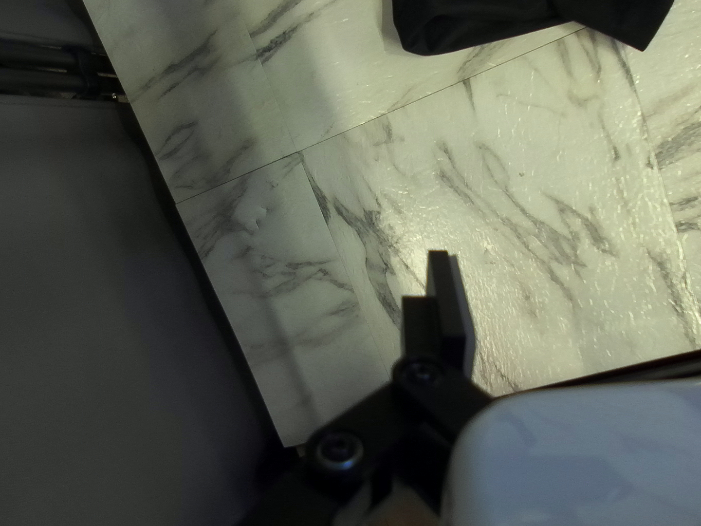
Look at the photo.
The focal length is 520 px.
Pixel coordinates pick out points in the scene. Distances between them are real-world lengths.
line length the spot at (x=249, y=386) to the spot at (x=608, y=382):
391 mm
the spot at (x=197, y=494) camera distance:
519 mm
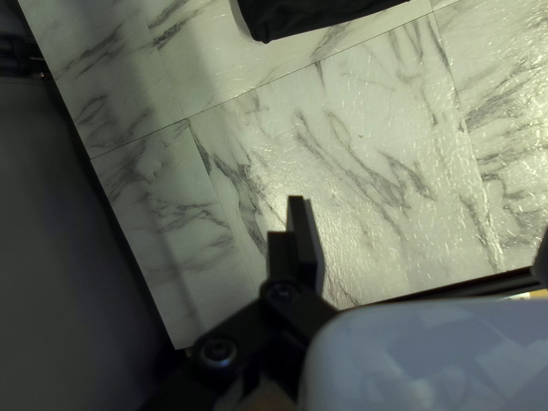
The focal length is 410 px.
line length the spot at (x=65, y=112) to the spot at (x=447, y=82):
498 mm
the spot at (x=167, y=279) camera distance:
587 mm
